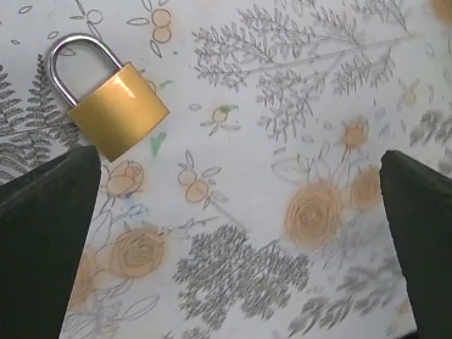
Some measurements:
How long is the small brass padlock in actual size, in mm?
58
Teleop here, how wide is the small brass padlock so I can set the jaws, in mm?
35
